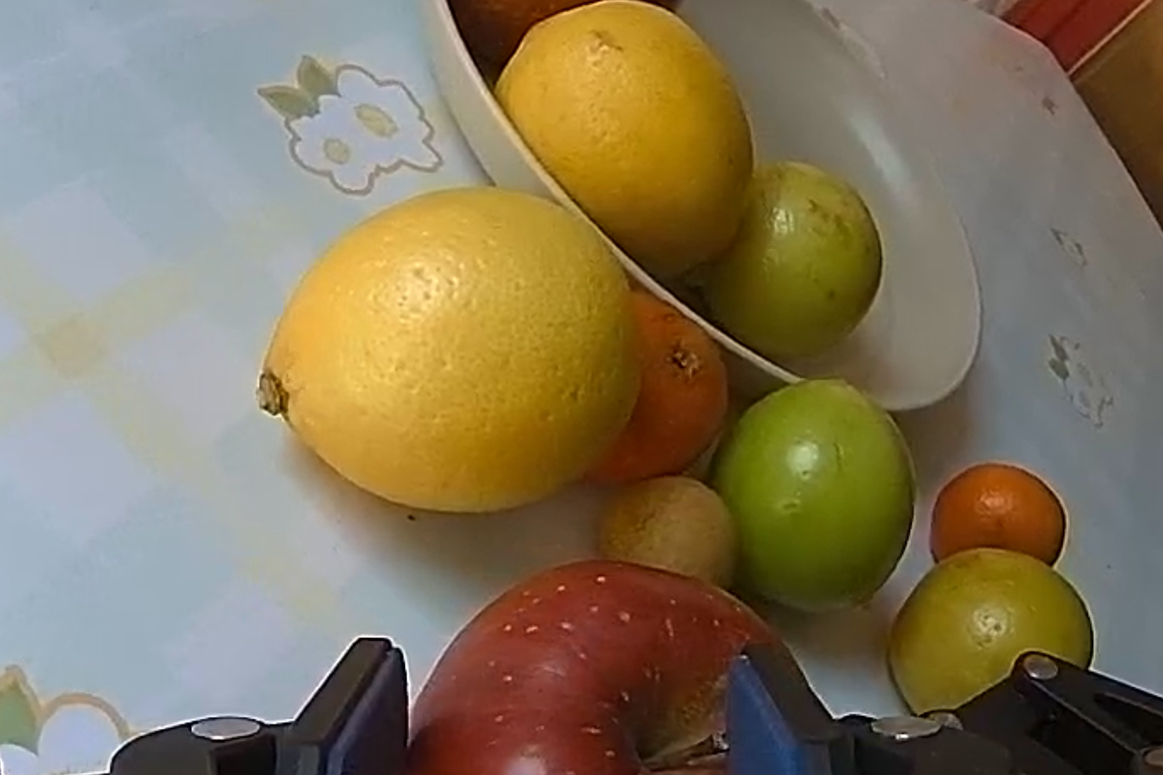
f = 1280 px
> Is the lemon at column 458, row 355 narrow enough for a 20 mm grip? Reply YES or NO.
NO
> The lemon at column 458, row 355 doesn't move. Which way, right or left, does the small round tan-brown fruit at column 673, row 524 need to travel in the image to reach it?
left
> With the small round tan-brown fruit at column 673, row 524 as the fixed target, is the lemon at column 458, row 355 moved down or up in the image?
down
